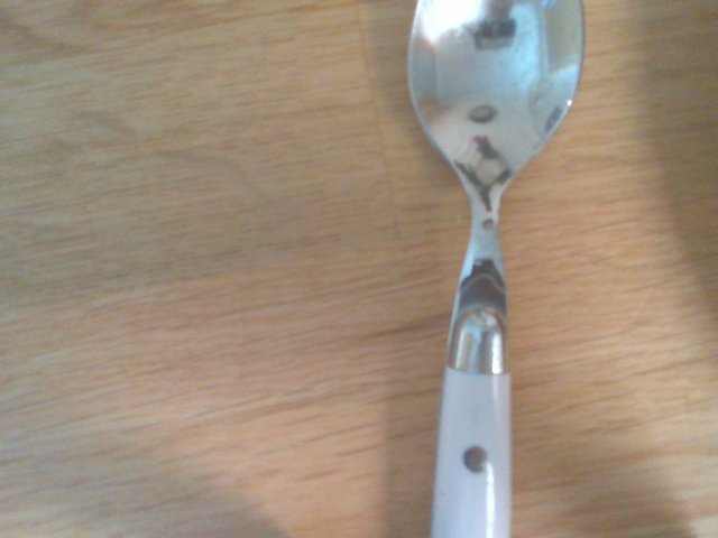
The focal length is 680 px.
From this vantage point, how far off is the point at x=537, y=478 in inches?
~5.8 inches.
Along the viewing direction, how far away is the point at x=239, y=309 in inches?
~5.7 inches.
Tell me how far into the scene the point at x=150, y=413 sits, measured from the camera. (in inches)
~5.7 inches.
